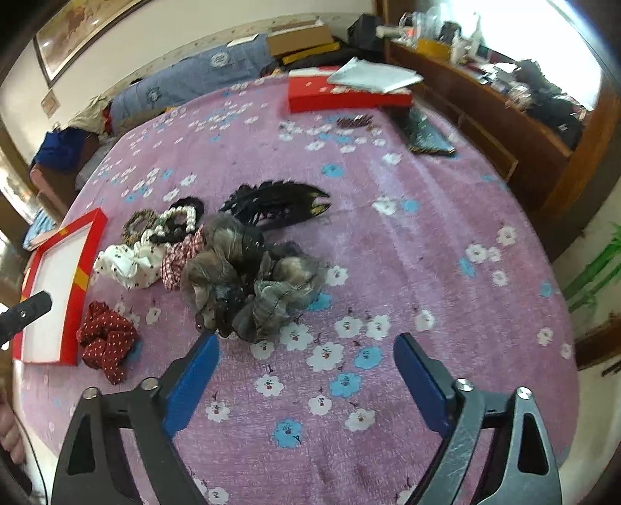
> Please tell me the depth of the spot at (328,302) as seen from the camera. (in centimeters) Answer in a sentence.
In camera coordinates, the spot at (328,302) has a depth of 19.5 centimeters.
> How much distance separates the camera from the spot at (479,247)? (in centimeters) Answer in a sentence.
From the lens, the spot at (479,247) is about 20.0 centimeters away.
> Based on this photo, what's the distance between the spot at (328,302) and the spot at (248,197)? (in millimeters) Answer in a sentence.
The estimated distance from the spot at (248,197) to the spot at (328,302) is 116 millimeters.
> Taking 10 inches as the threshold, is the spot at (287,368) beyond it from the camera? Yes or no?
no
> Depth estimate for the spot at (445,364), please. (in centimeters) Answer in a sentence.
Seen from the camera, the spot at (445,364) lies at a depth of 15.4 centimeters.
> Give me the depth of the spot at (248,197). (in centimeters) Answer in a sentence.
Along the camera's viewing axis, the spot at (248,197) is 20.3 centimeters out.
